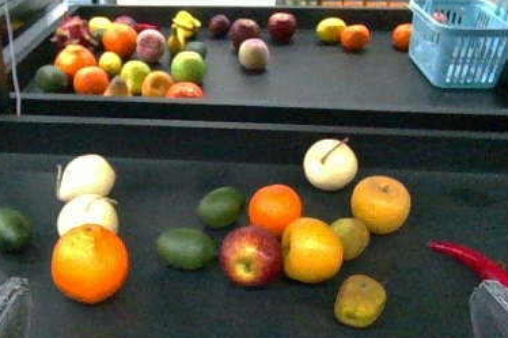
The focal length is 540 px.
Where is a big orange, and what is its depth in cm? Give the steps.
Location: (313, 250)
Edge pixels: (312, 217), (312, 283)
Apparent span = 283 - 217 = 66 px
Real span: about 8.6 cm
Depth = focal length * real span / apparent span = 540 * 8.6 / 66 = 70.4 cm
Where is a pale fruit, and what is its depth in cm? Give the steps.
Location: (330, 164)
Edge pixels: (311, 146), (348, 183)
Apparent span = sqrt((348 - 311)^2 + (183 - 146)^2) = 52 px
Real span: about 8.8 cm
Depth = focal length * real span / apparent span = 540 * 8.8 / 52 = 91.4 cm
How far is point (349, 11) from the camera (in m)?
1.740
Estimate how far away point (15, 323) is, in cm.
9.3
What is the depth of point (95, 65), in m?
1.331
